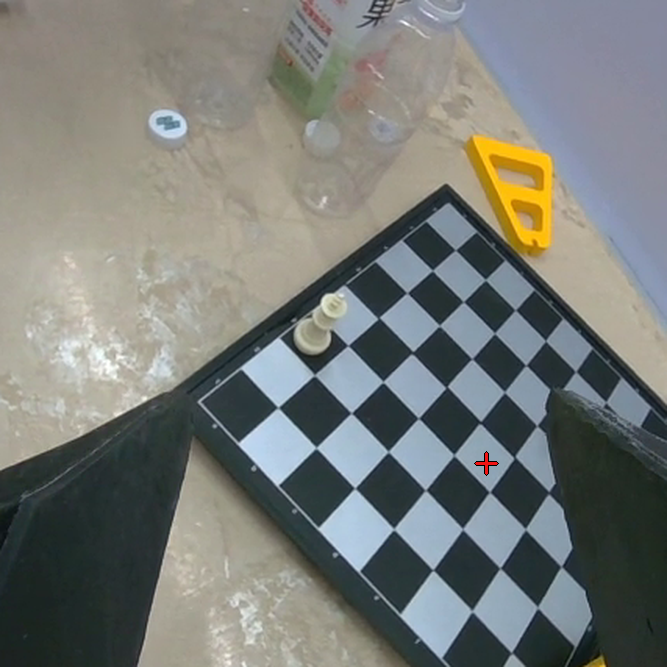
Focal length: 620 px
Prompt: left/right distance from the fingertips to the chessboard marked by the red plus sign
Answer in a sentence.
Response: I need to move sideways to line up with the chessboard marked by the red plus sign, and the move is 8.2 centimeters right.

